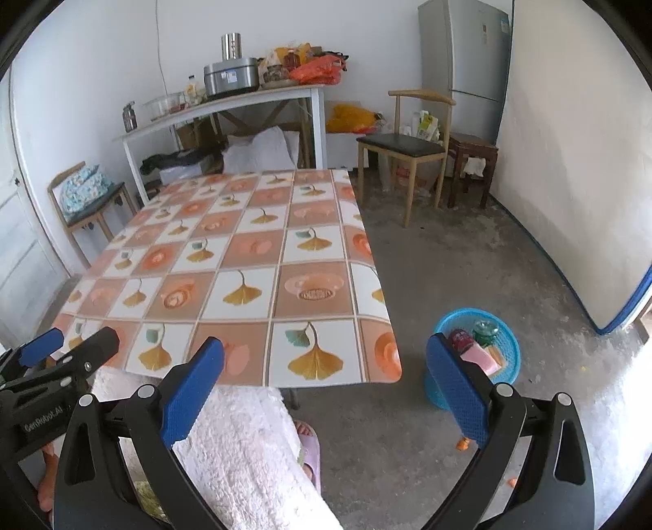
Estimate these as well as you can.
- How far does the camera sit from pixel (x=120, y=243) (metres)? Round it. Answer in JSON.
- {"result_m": 0.46}
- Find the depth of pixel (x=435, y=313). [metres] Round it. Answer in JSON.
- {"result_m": 0.86}
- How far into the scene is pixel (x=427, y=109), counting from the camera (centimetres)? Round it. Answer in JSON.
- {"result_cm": 176}
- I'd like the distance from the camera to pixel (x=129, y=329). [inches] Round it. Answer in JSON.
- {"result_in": 11}
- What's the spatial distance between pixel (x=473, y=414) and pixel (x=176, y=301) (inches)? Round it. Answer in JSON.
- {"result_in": 14}
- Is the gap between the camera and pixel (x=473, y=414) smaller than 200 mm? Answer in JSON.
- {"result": true}
